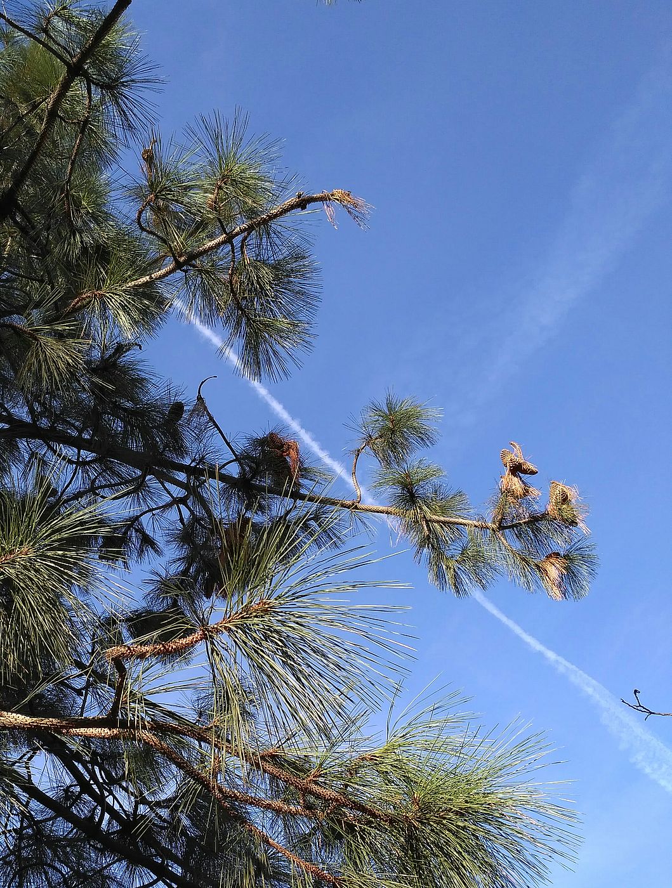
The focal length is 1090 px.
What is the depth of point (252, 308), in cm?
260.9
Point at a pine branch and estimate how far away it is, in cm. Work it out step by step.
Location: (244, 232)
Opposite edges: (125, 285), (348, 191)
Size in pixels = sqrt((348 - 125)**2 + (285 - 191)**2) = 242 px
True size ~ 51.0 cm
Depth = focal length * true size / size in pixels = 1090 * 51.0 / 242 = 229.7 cm
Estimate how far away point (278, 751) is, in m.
1.73
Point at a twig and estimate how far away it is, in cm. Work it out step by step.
Location: (213, 420)
Opposite edges: (199, 385), (238, 463)
Size in pixels = sqrt((238 - 199)**2 + (463 - 385)**2) = 87 px
True size ~ 21.6 cm
Depth = focal length * true size / size in pixels = 1090 * 21.6 / 87 = 270.6 cm
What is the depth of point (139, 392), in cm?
268.9
